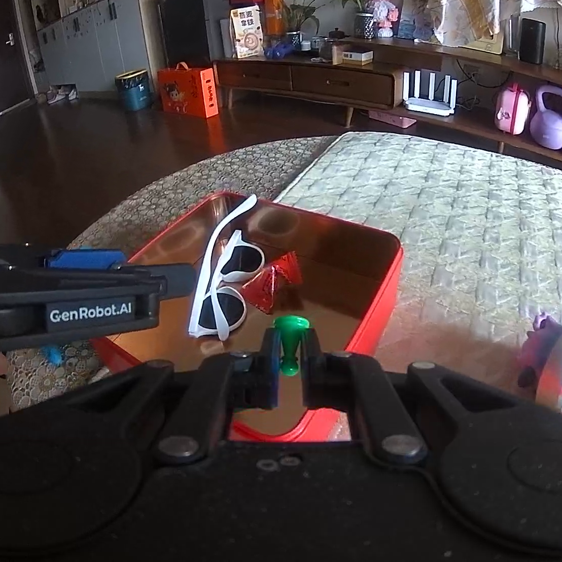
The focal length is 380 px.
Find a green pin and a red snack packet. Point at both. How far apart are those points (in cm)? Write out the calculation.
Green pin: at (292, 327), depth ≈ 12.4 cm
Red snack packet: at (283, 272), depth ≈ 30.2 cm
Difference across the image ≈ 1.0 cm
Depth difference = 30.2 − 12.4 = 17.8 cm
Total distance = √(difference across the image² + depth difference²) = √(1.0² + 17.8²) = 17.8 cm
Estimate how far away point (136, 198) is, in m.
0.491
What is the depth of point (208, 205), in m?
0.338
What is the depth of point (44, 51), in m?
3.408
